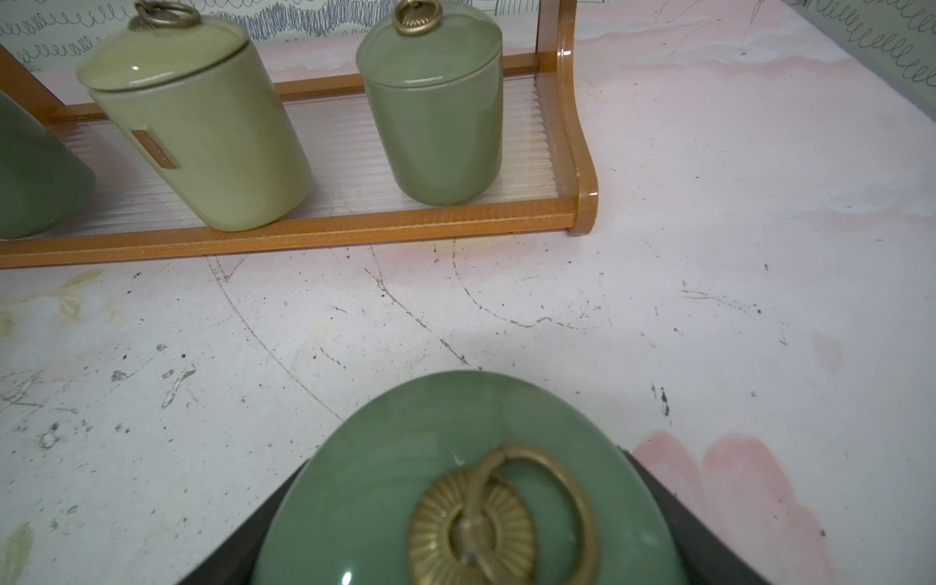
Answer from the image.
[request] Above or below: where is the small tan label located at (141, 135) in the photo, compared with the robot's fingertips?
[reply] above
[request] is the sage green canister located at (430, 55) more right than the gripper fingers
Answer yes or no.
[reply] no
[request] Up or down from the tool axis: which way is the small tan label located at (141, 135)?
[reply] up
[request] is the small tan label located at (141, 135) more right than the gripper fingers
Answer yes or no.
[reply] no
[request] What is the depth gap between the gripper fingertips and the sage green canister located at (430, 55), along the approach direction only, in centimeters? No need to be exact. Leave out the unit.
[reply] 11
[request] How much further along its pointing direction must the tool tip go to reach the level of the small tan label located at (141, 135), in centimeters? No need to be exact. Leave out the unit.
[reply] 11
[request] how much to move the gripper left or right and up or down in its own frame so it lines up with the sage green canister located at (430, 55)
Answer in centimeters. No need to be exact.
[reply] left: 2 and up: 11
